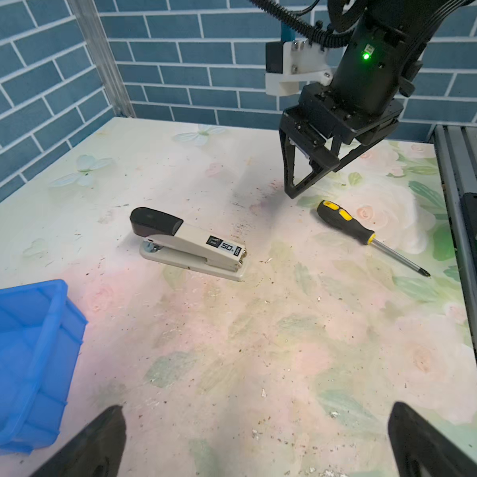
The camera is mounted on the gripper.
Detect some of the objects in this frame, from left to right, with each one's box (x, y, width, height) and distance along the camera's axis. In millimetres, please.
1. white and black stapler: [130, 207, 117, 74], 319 mm
2. black and yellow screwdriver: [317, 200, 113, 77], 356 mm

